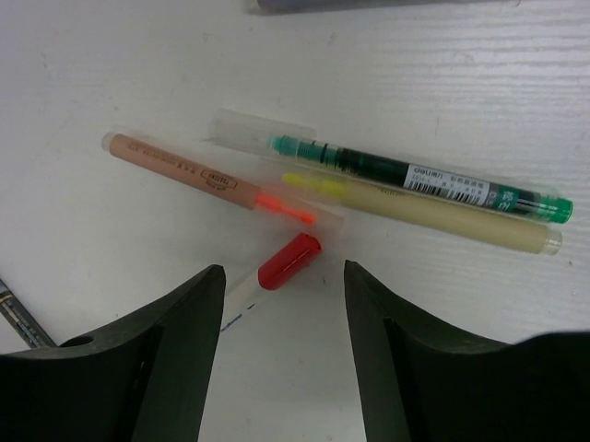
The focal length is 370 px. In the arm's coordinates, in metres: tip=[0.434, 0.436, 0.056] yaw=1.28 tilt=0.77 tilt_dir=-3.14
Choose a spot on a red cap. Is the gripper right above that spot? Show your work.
Red cap: pixel (301, 250)
Going straight down, the gripper lands at: (292, 263)
Offset right in the picture ≈ 0.004 m
Offset up in the picture ≈ 0.007 m
Picture right, in the arm's axes = (cos(yaw), sin(yaw)) = (cos(1.28), sin(1.28)) = (0.287, 0.958)
Picture up, in the arm's axes = (-sin(yaw), cos(yaw)) = (-0.958, 0.287)
Move = offset right × picture right + offset up × picture up = 0.004 × (0.287, 0.958) + 0.007 × (-0.958, 0.287) = (-0.006, 0.006) m
Target = tip + move = (0.434, 0.436) + (-0.006, 0.006) = (0.428, 0.442) m
Length of the move = √((-0.006)² + 0.006²) = 0.008 m
Lined up (within 0.02 m)? 0.008 < 0.02, so yes
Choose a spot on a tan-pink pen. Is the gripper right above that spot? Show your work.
Tan-pink pen: pixel (241, 192)
Going straight down, the gripper lands at: (292, 263)
Offset right in the picture ≈ -0.022 m
Offset up in the picture ≈ 0.031 m
Picture right, in the arm's axes = (cos(yaw), sin(yaw)) = (cos(1.28), sin(1.28)) = (0.287, 0.958)
Picture up, in the arm's axes = (-sin(yaw), cos(yaw)) = (-0.958, 0.287)
Move = offset right × picture right + offset up × picture up = -0.022 × (0.287, 0.958) + 0.031 × (-0.958, 0.287) = (-0.036, -0.012) m
Target = tip + move = (0.434, 0.436) + (-0.036, -0.012) = (0.398, 0.424) m
Length of the move = √((-0.036)² + (-0.012)²) = 0.038 m
Lined up (within 0.02 m)? 0.038 ≥ 0.02, so no
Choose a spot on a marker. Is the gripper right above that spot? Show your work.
Marker: pixel (256, 135)
Going straight down, the gripper lands at: (292, 263)
Offset right in the picture ≈ -0.014 m
Offset up in the picture ≈ 0.055 m
Picture right, in the arm's axes = (cos(yaw), sin(yaw)) = (cos(1.28), sin(1.28)) = (0.287, 0.958)
Picture up, in the arm's axes = (-sin(yaw), cos(yaw)) = (-0.958, 0.287)
Move = offset right × picture right + offset up × picture up = -0.014 × (0.287, 0.958) + 0.055 × (-0.958, 0.287) = (-0.057, 0.002) m
Target = tip + move = (0.434, 0.436) + (-0.057, 0.002) = (0.377, 0.438) m
Length of the move = √((-0.057)² + 0.002²) = 0.057 m
Lined up (within 0.02 m)? 0.057 ≥ 0.02, so no
